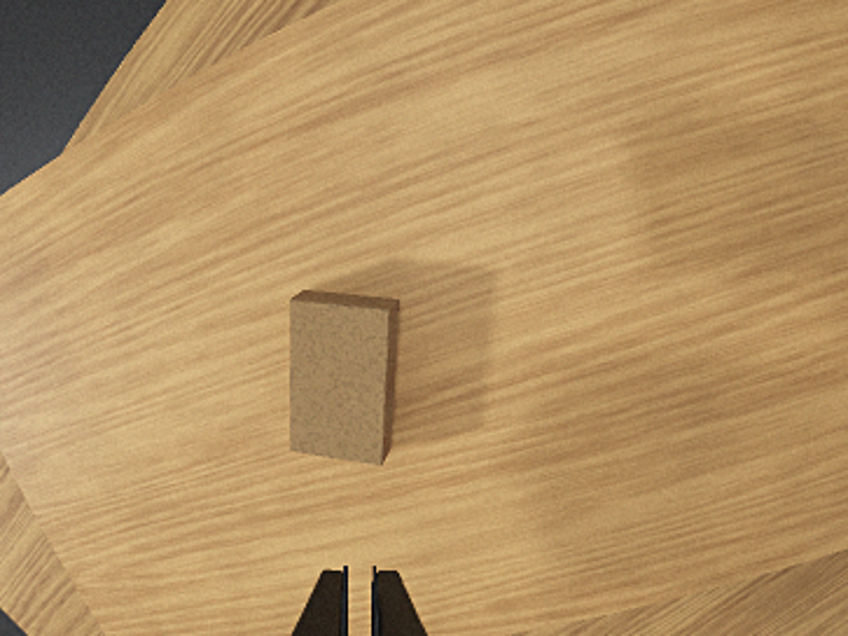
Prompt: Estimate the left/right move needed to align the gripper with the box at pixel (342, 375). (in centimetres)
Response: 1.1 cm left

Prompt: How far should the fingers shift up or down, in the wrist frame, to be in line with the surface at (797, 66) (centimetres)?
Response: 13.7 cm up

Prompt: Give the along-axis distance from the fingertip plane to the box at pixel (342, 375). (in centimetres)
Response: Approximately 25.7 cm

